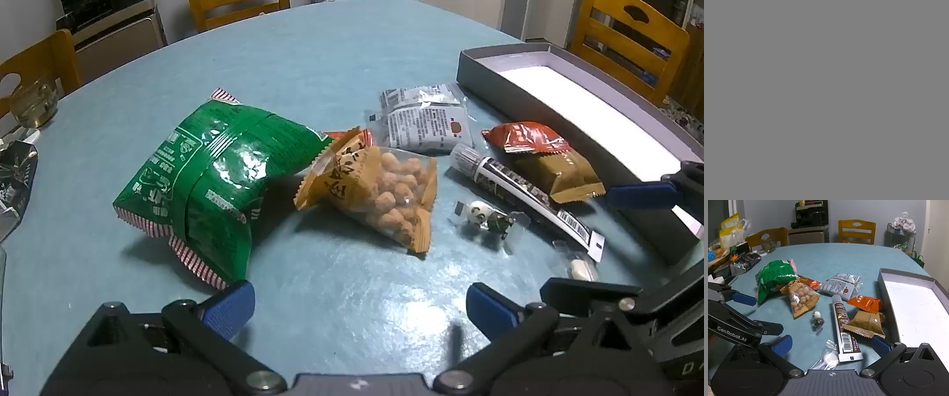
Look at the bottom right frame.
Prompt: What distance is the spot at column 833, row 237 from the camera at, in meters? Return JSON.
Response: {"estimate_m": 1.445}

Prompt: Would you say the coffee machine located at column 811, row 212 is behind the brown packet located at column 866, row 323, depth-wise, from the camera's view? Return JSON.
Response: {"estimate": true}

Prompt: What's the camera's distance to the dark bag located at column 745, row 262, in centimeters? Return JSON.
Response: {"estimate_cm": 45.5}

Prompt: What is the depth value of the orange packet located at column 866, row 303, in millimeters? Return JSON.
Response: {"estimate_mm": 198}

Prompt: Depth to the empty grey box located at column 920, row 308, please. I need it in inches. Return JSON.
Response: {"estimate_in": 8.5}

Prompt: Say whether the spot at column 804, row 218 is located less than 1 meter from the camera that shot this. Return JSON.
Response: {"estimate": false}

